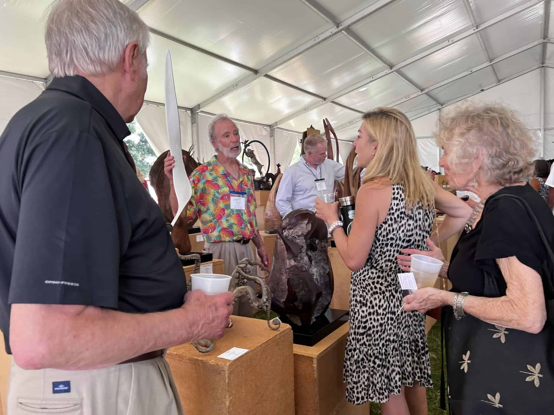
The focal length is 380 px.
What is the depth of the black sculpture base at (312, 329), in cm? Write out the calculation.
Edge pixels: (284, 322), (349, 311)
True span ≈ 30.4 cm
Span in pixels = √((349 - 284)² + (322 - 311)²) = 66 px
Distance = focal length · true span / span in pixels = 380 · 30.4 / 66 = 175.0 cm
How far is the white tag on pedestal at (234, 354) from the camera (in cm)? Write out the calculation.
Edge pixels: (217, 357), (248, 350)
True span ≈ 9.9 cm
Span in pixels = √((248 - 217)² + (357 - 350)²) = 32 px
Distance = focal length · true span / span in pixels = 380 · 9.9 / 32 = 117.6 cm
